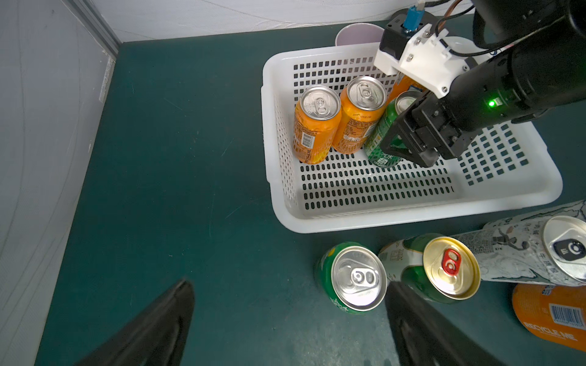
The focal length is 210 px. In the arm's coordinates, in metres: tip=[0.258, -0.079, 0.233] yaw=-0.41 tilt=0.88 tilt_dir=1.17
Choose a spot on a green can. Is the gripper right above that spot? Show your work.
Green can: at (351, 277)
Going straight down, the gripper lands at: (291, 279)
Offset right in the picture ≈ 0.058 m
Offset up in the picture ≈ 0.004 m
Picture right, in the arm's axes = (cos(yaw), sin(yaw)) = (cos(-0.41), sin(-0.41)) = (0.917, -0.399)
Picture up, in the arm's axes = (-sin(yaw), cos(yaw)) = (0.399, 0.917)
Move = offset right × picture right + offset up × picture up = 0.058 × (0.917, -0.399) + 0.004 × (0.399, 0.917) = (0.055, -0.019) m
Target = tip + move = (0.258, -0.079) + (0.055, -0.019) = (0.313, -0.098) m
Distance to move = √(0.055² + (-0.019)²) = 0.058 m
Lined up (within 0.02 m)? 0.058 ≥ 0.02, so no
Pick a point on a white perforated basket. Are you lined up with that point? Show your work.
White perforated basket: at (340, 193)
Going straight down, the gripper lands at: (291, 279)
Offset right in the picture ≈ 0.084 m
Offset up in the picture ≈ 0.123 m
Picture right, in the arm's axes = (cos(yaw), sin(yaw)) = (cos(-0.41), sin(-0.41)) = (0.917, -0.399)
Picture up, in the arm's axes = (-sin(yaw), cos(yaw)) = (0.399, 0.917)
Move = offset right × picture right + offset up × picture up = 0.084 × (0.917, -0.399) + 0.123 × (0.399, 0.917) = (0.126, 0.079) m
Target = tip + move = (0.258, -0.079) + (0.126, 0.079) = (0.384, 0.000) m
Distance to move = √(0.126² + 0.079²) = 0.149 m
Lined up (within 0.02 m)? 0.149 ≥ 0.02, so no
